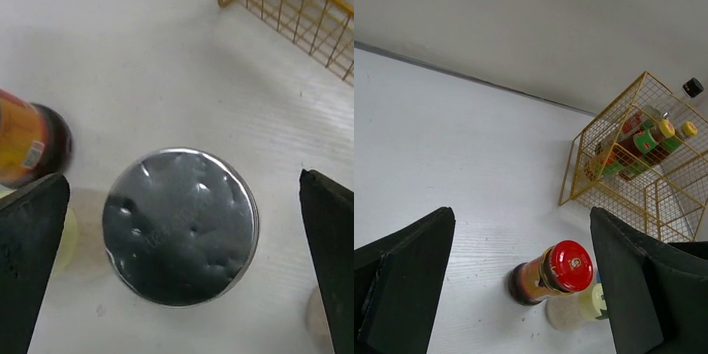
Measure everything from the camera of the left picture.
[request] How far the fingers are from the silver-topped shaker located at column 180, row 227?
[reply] The straight-line distance between the gripper tips and the silver-topped shaker located at column 180, row 227 is 2.2 cm.
